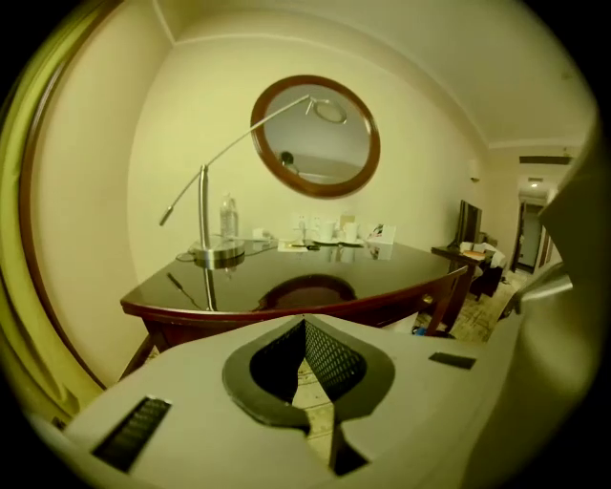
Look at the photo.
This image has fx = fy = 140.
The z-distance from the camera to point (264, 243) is 64.3cm.
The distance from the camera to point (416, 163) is 89.3cm.
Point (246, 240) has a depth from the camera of 67.8cm.
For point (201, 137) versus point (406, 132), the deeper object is point (406, 132).
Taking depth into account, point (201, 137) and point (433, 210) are 179.1cm apart.
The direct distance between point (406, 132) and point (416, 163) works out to 26.5cm.
